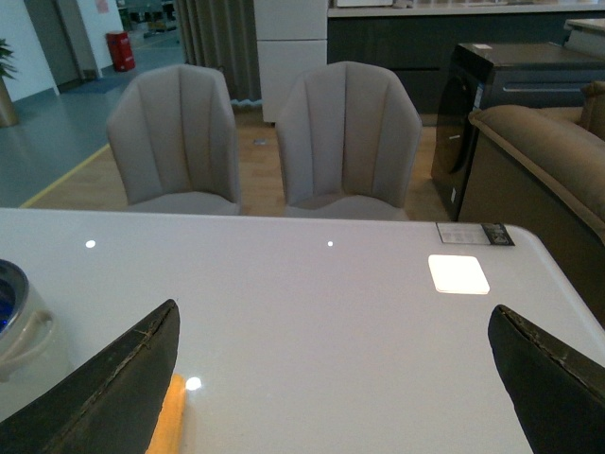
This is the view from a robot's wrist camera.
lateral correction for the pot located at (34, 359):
left
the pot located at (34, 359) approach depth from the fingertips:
18.5 cm
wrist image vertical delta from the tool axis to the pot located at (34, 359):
23.2 cm down
